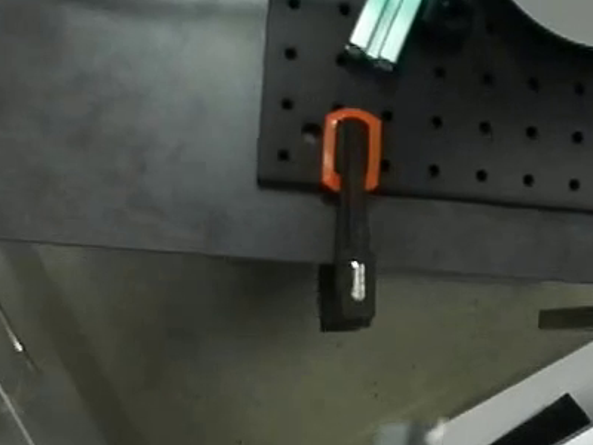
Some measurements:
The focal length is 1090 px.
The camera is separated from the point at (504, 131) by 1.9 feet.
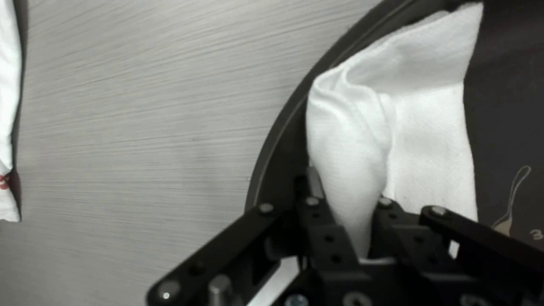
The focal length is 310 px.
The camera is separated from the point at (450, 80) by 0.5 feet.
